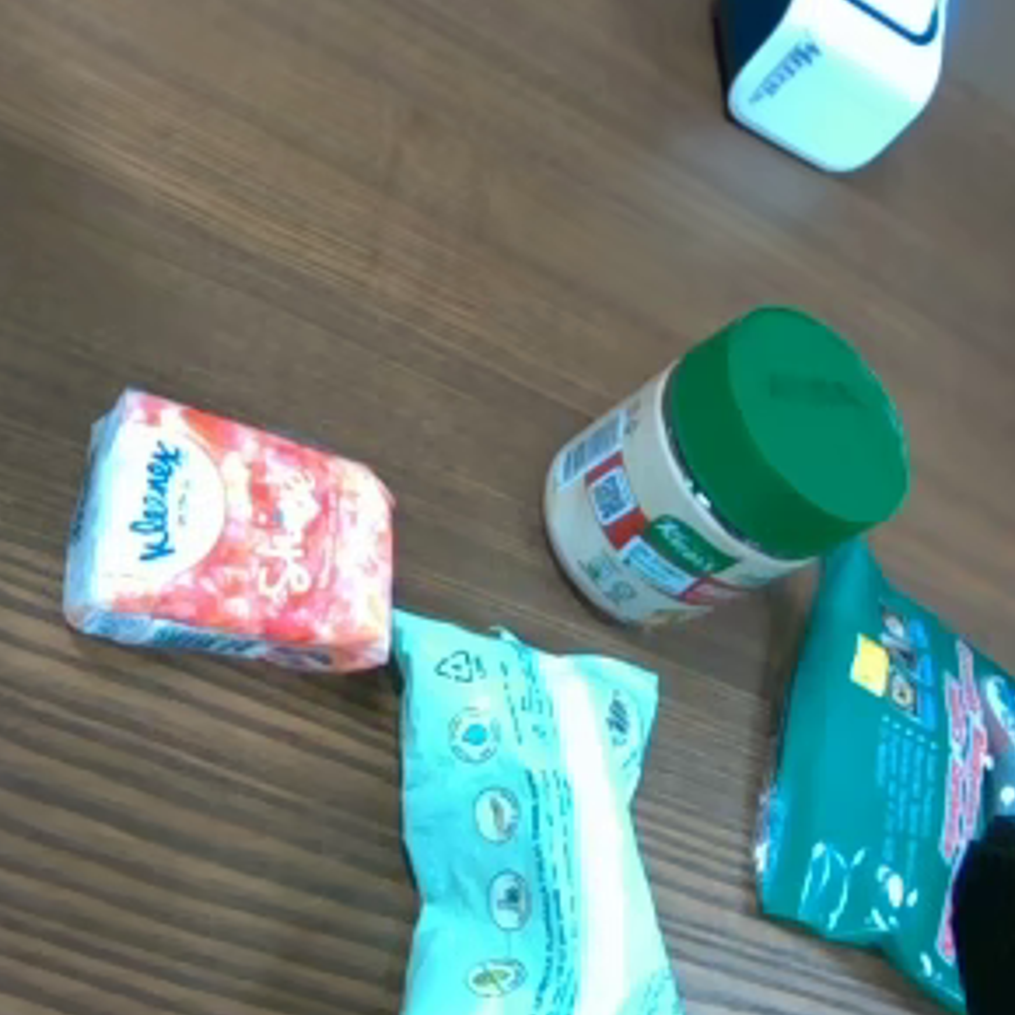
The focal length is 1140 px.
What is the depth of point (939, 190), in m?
0.600
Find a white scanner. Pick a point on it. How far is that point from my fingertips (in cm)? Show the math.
Where the fingertips would meet: at (369, 884), depth ≈ 9.5 cm
White scanner: at (841, 1), depth ≈ 48.5 cm
Ahead = object depth − fingertip depth = 48.5 − 9.5 = 39.0 cm
Right of the fingertips ≈ 19.9 cm
Down from the fingertips ≈ -24.0 cm
Total distance = √(ahead² + right² + down²) = √(39.0² + 19.9² + (-24.0)²) = 49.9 cm
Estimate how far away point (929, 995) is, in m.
0.343
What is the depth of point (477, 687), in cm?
27.0
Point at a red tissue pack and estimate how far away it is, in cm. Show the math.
Pixel: (232, 533)
Edge pixels: (81, 507), (393, 569)
Span in pixels = √((393 − 81)² + (569 − 507)²) = 318 px
Real span ≈ 7.4 cm
Distance from the camera = focal length × real span ÷ span in pixels = 1140 × 7.4 ÷ 318 = 26.5 cm
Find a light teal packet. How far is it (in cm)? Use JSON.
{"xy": [526, 869], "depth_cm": 24.9}
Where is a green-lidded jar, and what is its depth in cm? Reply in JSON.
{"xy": [729, 474], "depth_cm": 28.7}
